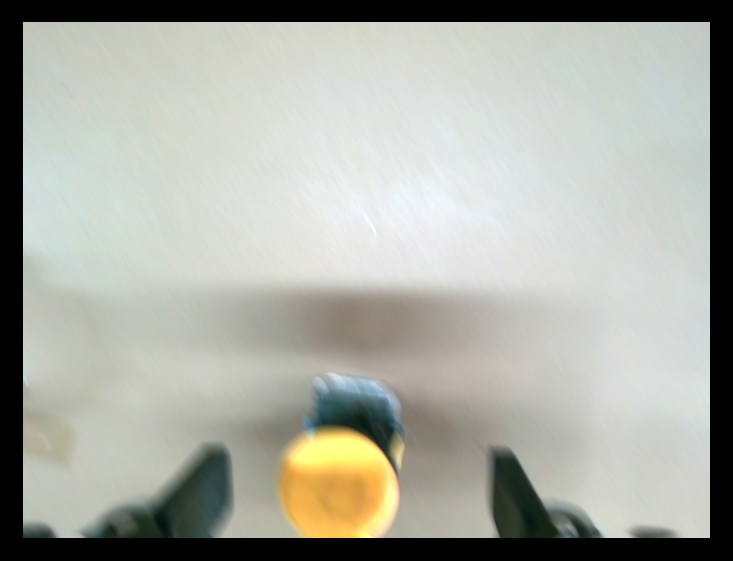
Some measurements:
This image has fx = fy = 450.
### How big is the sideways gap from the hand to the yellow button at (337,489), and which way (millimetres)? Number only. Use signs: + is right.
-8

